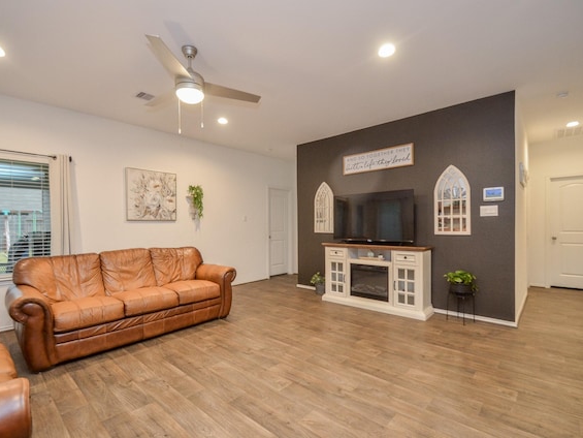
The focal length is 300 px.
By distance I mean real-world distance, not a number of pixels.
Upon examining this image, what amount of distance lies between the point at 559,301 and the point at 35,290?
708 centimetres

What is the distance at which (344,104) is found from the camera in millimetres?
3934

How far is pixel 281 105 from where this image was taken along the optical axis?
392 cm

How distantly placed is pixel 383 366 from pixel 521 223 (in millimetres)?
3020

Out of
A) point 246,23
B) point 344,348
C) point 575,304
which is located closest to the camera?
point 246,23

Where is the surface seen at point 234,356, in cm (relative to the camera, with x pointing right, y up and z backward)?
(-55, -132, -281)

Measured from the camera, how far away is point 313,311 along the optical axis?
4265 millimetres

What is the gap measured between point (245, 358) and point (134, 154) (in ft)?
11.9

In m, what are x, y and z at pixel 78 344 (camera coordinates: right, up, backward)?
(-2.00, -1.18, -2.69)

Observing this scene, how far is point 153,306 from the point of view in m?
3.19

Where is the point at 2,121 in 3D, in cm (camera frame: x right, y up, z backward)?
(-351, 118, -342)

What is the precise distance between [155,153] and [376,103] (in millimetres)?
3535

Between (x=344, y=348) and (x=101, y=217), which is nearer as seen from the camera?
(x=344, y=348)

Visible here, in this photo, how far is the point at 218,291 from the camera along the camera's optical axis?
3.82m

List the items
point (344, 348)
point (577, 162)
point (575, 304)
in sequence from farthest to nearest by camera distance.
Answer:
1. point (577, 162)
2. point (575, 304)
3. point (344, 348)

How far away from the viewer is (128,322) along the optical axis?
3.02 meters

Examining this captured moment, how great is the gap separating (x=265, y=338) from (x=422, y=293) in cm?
214

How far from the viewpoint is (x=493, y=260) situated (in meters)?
3.79

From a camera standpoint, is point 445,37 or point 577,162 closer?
point 445,37

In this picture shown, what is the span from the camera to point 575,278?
18.4ft

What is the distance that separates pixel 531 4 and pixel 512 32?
12.5 inches

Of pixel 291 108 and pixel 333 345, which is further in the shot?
pixel 291 108

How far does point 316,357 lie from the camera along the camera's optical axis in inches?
110
